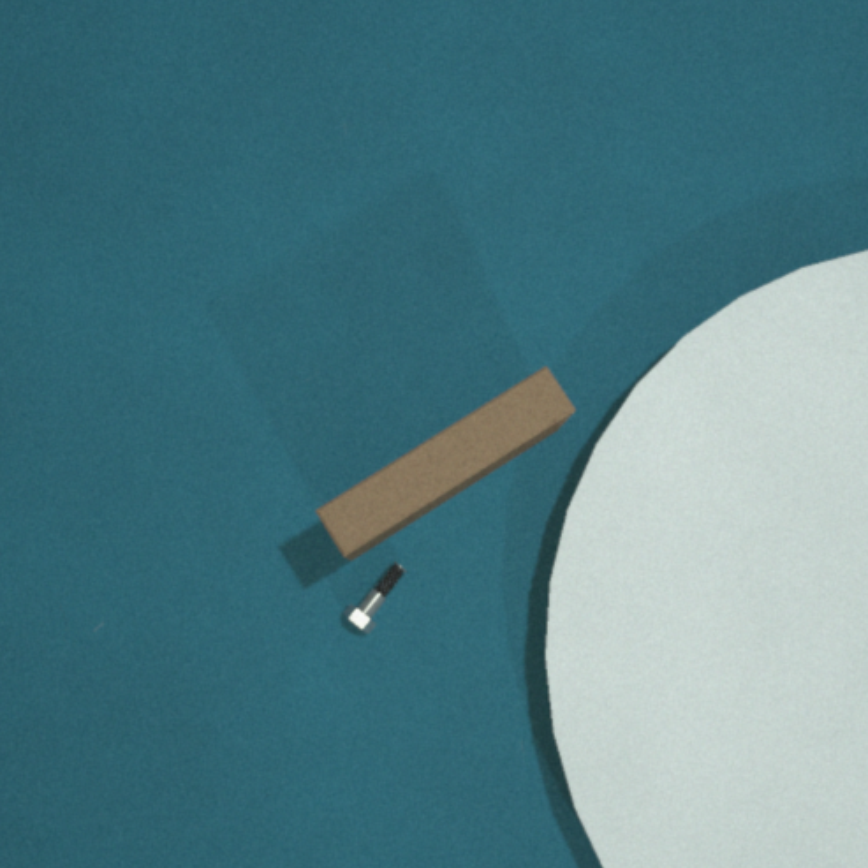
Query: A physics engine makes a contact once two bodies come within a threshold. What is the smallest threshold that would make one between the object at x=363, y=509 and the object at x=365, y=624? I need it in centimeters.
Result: 0.8
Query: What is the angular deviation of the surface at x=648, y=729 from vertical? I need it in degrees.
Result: 78
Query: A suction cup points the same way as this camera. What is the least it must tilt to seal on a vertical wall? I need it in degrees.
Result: 82
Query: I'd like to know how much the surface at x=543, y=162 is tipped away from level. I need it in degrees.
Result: 0
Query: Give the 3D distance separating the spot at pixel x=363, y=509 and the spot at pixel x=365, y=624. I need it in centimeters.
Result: 4.9
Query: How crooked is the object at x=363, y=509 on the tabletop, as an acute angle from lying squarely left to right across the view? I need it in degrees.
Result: 32
